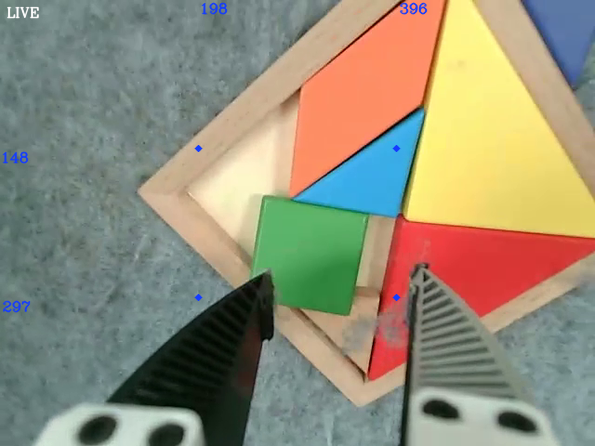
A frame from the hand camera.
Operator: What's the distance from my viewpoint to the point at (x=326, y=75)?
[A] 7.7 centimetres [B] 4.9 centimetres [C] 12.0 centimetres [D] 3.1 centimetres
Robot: C
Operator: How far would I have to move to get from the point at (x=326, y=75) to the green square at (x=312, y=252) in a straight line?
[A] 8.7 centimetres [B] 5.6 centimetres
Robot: B
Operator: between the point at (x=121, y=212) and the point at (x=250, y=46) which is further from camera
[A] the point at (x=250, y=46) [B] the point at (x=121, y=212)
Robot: B
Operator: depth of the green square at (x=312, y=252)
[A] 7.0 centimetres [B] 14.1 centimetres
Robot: B
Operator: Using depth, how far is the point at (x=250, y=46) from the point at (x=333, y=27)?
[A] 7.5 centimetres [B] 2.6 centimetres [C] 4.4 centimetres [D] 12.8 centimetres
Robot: B
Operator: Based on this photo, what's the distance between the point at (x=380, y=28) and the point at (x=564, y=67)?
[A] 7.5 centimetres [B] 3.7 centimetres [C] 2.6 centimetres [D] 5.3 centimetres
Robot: D
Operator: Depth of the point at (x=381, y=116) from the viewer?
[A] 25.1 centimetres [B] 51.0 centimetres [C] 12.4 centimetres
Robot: C
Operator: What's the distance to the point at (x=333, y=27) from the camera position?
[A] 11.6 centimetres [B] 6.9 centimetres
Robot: A
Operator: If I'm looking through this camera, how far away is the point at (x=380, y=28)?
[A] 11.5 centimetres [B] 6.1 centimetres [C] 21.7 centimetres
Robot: A
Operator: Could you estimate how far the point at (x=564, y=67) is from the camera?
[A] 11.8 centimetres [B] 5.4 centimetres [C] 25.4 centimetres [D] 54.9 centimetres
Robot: A
